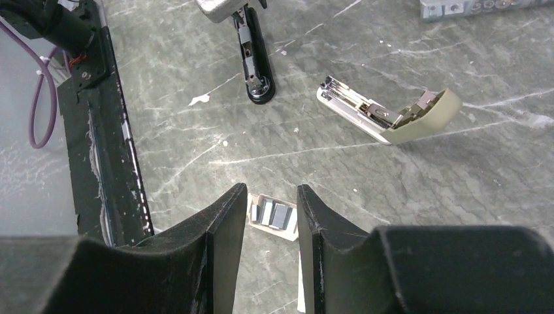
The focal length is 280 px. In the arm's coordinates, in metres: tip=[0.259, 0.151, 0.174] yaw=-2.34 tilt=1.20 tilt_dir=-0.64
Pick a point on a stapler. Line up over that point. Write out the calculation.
Stapler: pixel (395, 127)
Where the gripper would land: (326, 218)
Error right in the picture ≈ 0.074 m
Error up in the picture ≈ 0.073 m
Picture right, in the arm's axes = (cos(yaw), sin(yaw)) = (cos(-2.34), sin(-2.34)) = (-0.696, -0.718)
Picture up, in the arm's axes = (-sin(yaw), cos(yaw)) = (0.718, -0.696)
Move = error right · picture right + error up · picture up = 0.074 · (-0.696, -0.718) + 0.073 · (0.718, -0.696) = (0.001, -0.104) m
Goal = tip + move = (0.259, 0.151) + (0.001, -0.104) = (0.260, 0.047) m
Length of the move = √(0.001² + (-0.104)²) = 0.104 m
Lined up before the move (within 0.02 m)? 0.104 ≥ 0.02, so no
